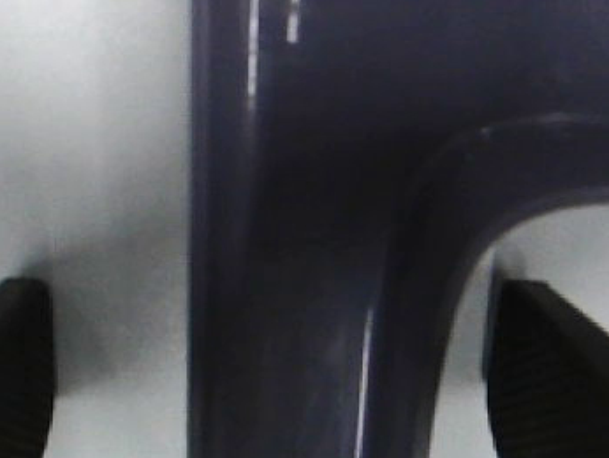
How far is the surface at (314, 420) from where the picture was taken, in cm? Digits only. 13.9
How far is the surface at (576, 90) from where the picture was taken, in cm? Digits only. 12.0
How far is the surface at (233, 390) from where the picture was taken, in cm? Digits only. 13.6
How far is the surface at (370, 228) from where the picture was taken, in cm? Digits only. 12.7
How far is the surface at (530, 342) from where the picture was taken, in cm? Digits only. 10.9
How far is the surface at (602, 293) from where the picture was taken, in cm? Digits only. 13.4
